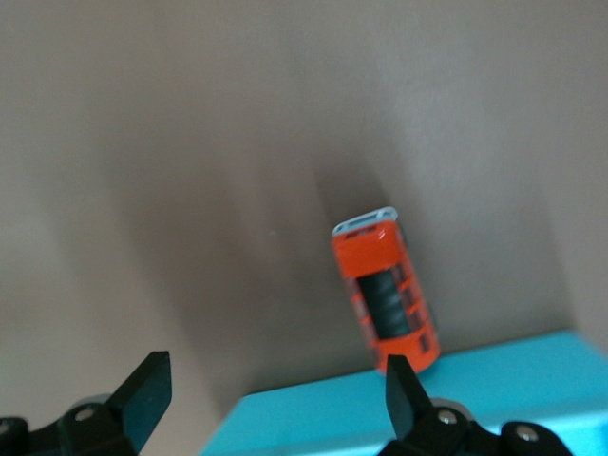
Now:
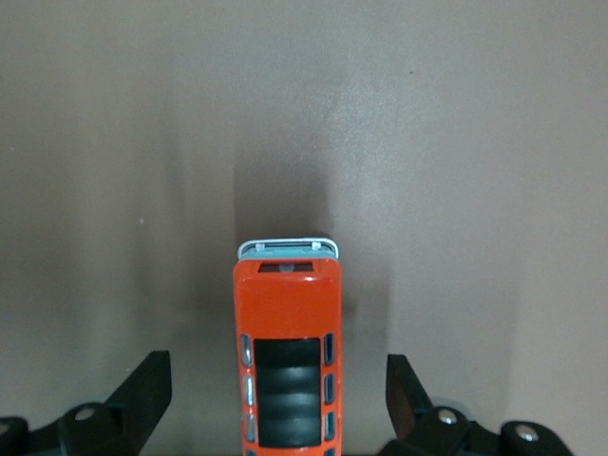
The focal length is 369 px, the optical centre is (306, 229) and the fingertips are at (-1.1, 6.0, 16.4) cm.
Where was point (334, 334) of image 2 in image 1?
[401, 263]
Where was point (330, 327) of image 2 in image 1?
[397, 259]
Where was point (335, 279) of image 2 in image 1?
[394, 229]
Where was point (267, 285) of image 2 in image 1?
[352, 246]
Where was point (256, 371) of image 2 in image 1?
[362, 296]
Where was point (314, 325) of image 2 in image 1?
[387, 260]
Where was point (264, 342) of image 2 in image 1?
[361, 278]
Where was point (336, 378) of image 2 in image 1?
[413, 289]
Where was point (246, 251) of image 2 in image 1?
[337, 231]
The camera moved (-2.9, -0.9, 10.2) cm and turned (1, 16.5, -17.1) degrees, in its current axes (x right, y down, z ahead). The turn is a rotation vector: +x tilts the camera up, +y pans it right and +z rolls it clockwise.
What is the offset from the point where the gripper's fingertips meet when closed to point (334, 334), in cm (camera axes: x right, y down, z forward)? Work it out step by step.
Match in image 1: (401, 263)
Lens distortion: small
With the camera's turn undone = (401, 263) rotated by (-1, -16.5, 17.1) degrees = (280, 279)
Disparity in y = 279 − 334 = -55 px
Pixels from centre = 279 − 229 = 50 px
Depth = (focal length × move down − pixels from centre × move ahead) ÷ disparity = (369 × (-0.9) − 50 × 10.2) ÷ (-55) = (-332.1 − 510) ÷ (-55) = -842.1 ÷ (-55) = 15.3 cm
Right of the camera = (x − centre x) × depth ÷ focal length = (334 − 306) × 15.3 ÷ 369 = 1.2 cm
Down from the camera = (y − centre y) × depth ÷ focal length = (334 − 229) × 15.3 ÷ 369 = 4.4 cm
Offset = (right, down, depth) − fingertips = (1.2, 4.4, 15.3) − (-1.1, 6.0, 16.4) = (2.3, -1.6, -1.1) cm
Between the fingers? maybe
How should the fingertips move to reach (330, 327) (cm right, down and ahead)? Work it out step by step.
Match in image 1: (397, 259)
Lens distortion: small
With the camera's turn undone = (397, 259) rotated by (-1, -16.5, 17.1) degrees = (277, 274)
Disparity in x = 277 − 330 = -53 px
Pixels from centre = 277 − 306 = -29 px
Depth = (focal length × move right − pixels from centre × move ahead) ÷ disparity = (369 × (-2.9) − (-29) × 10.2) ÷ (-53) = (-1070.1 − (-295.8)) ÷ (-53) = -774.3 ÷ (-53) = 14.6 cm
Right of the camera = (x − centre x) × depth ÷ focal length = (330 − 306) × 14.6 ÷ 369 = 0.9 cm
Down from the camera = (y − centre y) × depth ÷ focal length = (327 − 229) × 14.6 ÷ 369 = 3.9 cm
Offset = (right, down, depth) − fingertips = (0.9, 3.9, 14.6) − (-1.1, 6.0, 16.4) = (2.0, -2.1, -1.8) cm
Between the fingers? no
